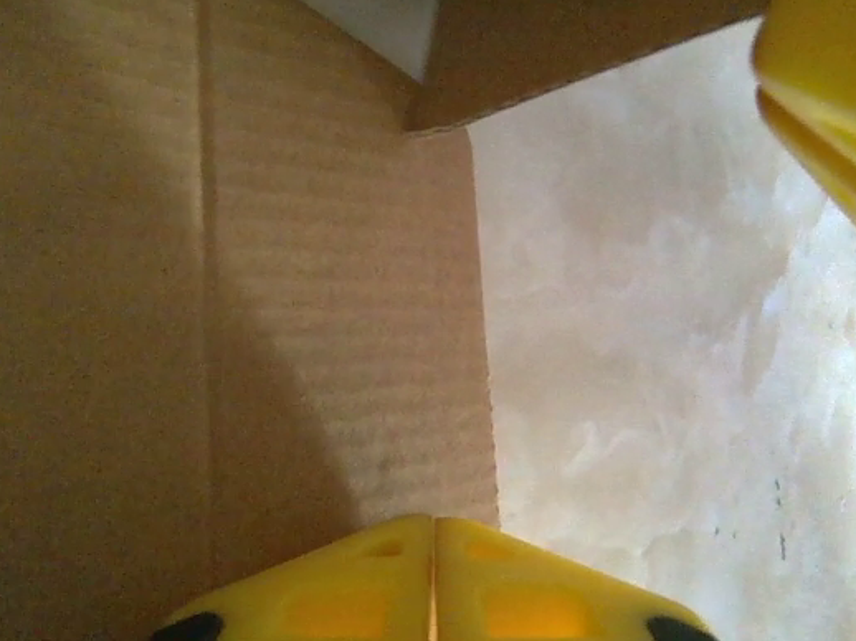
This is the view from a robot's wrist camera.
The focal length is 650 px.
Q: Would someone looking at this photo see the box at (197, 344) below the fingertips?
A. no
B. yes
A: A
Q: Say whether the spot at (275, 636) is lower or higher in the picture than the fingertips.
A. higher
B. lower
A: B
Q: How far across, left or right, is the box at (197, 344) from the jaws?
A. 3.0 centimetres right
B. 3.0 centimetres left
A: B
